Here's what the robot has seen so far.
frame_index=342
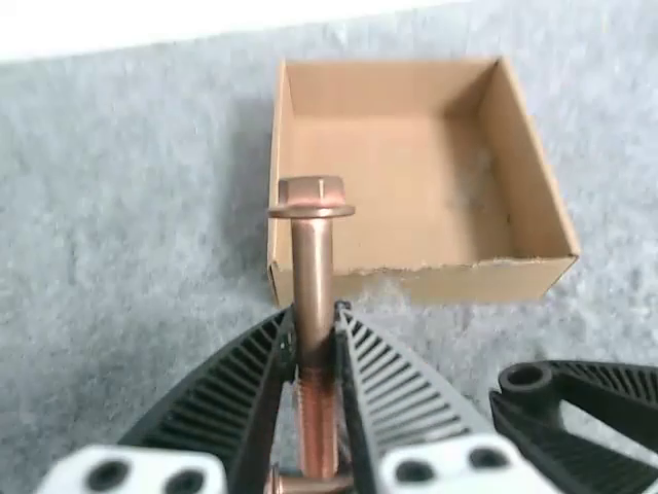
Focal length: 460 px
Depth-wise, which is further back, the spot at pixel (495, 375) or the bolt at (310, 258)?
The spot at pixel (495, 375).
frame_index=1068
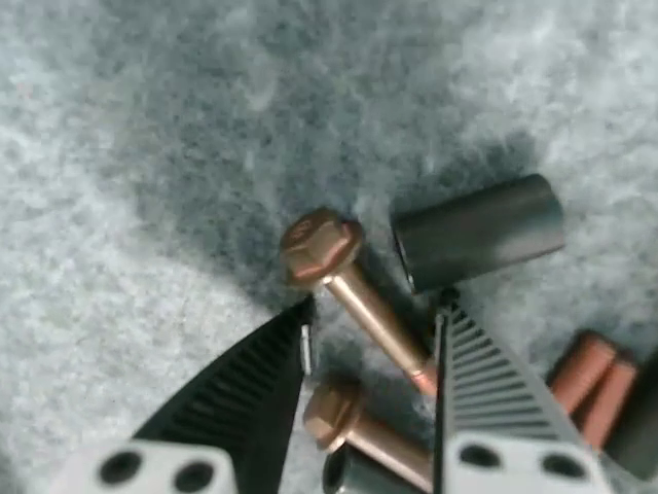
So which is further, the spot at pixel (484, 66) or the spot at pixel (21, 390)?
The spot at pixel (21, 390) is further.
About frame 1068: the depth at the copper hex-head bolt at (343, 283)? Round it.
Depth: 11 cm.
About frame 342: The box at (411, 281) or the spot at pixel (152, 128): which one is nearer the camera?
Should be the box at (411, 281).
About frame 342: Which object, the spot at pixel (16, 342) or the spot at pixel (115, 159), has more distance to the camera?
The spot at pixel (115, 159) is further.
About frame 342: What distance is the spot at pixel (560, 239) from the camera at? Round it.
The depth is 23 cm.
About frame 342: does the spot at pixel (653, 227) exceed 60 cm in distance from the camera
no
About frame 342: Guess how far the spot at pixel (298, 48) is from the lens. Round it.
That's 36 cm.
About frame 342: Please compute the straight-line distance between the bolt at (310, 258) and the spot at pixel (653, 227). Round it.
Approximately 25 cm.
